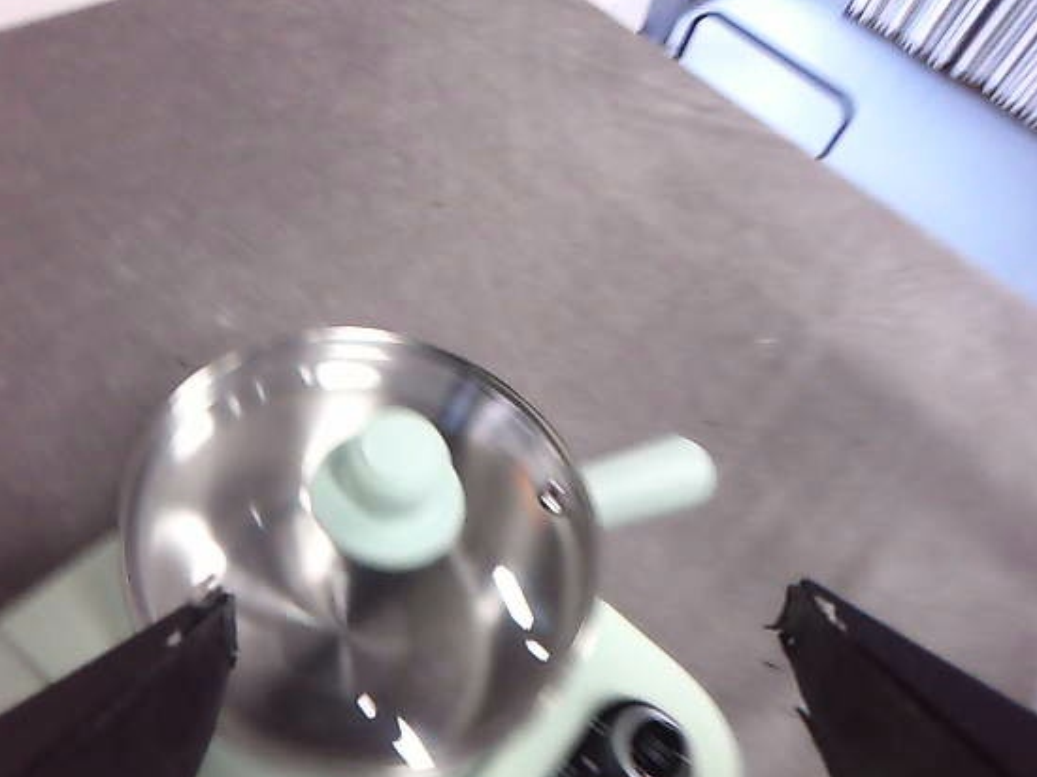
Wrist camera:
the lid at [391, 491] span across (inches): 6.0
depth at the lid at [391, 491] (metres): 0.255
